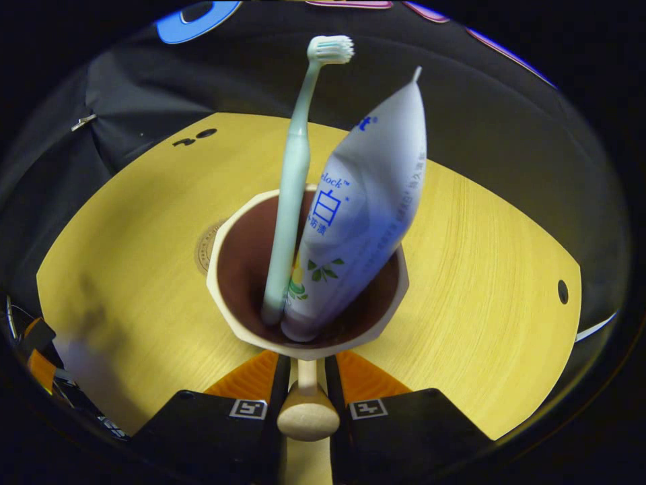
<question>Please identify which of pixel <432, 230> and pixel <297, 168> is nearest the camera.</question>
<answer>Pixel <297, 168></answer>
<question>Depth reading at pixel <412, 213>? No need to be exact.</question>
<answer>About 2 in</answer>
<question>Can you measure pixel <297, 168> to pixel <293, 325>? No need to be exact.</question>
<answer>About 3 in</answer>
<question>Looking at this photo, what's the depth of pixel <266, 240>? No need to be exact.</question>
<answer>About 4 in</answer>
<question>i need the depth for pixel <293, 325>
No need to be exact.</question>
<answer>About 4 in</answer>
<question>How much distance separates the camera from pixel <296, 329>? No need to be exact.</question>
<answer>About 4 in</answer>
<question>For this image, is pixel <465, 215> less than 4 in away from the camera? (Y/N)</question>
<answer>N</answer>
